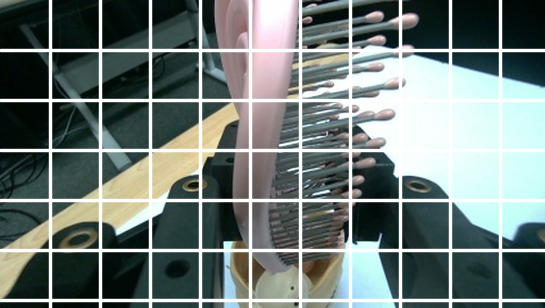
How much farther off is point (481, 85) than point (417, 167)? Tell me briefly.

The extra depth of point (481, 85) over point (417, 167) is 8.3 cm.

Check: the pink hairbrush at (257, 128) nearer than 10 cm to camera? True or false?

True

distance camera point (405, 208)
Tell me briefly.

Point (405, 208) lies at roughly 6.9 cm from the camera.

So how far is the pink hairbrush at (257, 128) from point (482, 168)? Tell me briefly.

The direct distance between the pink hairbrush at (257, 128) and point (482, 168) works out to 32.7 cm.

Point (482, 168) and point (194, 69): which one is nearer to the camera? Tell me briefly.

The nearer to the camera, of point (482, 168) and point (194, 69), is point (482, 168).

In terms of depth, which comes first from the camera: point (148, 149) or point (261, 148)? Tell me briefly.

For point (148, 149) versus point (261, 148), closer to the camera is point (261, 148).

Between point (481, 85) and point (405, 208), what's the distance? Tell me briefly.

Measured point to point, point (481, 85) and point (405, 208) are 42.5 cm apart.

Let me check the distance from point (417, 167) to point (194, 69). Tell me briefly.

Going straight from point (417, 167) to point (194, 69) covers 179.4 cm.

